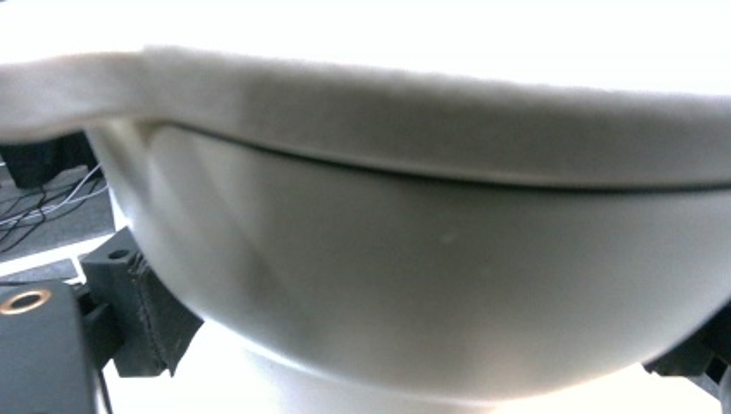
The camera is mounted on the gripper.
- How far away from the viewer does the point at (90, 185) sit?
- about 170.4 cm
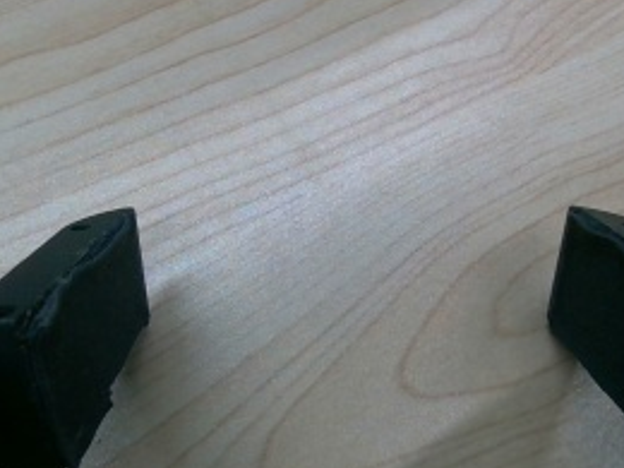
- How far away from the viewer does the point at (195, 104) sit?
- about 12.4 cm
